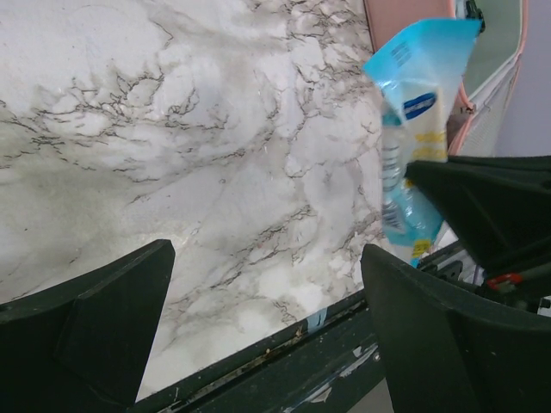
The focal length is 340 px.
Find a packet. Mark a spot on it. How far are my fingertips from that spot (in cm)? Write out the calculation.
Where the fingertips would meet: at (263, 253), depth ≈ 14.9 cm
Packet: at (417, 69), depth ≈ 19.0 cm
Ahead = object depth − fingertip depth = 19.0 − 14.9 = 4.1 cm
Right of the fingertips ≈ 8.6 cm
Down from the fingertips ≈ -9.9 cm
Distance = √(ahead² + right² + down²) = √(4.1² + 8.6² + (-9.9)²) = 13.7 cm
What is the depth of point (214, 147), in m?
0.255
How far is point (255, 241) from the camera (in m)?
0.292
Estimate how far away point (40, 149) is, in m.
0.182
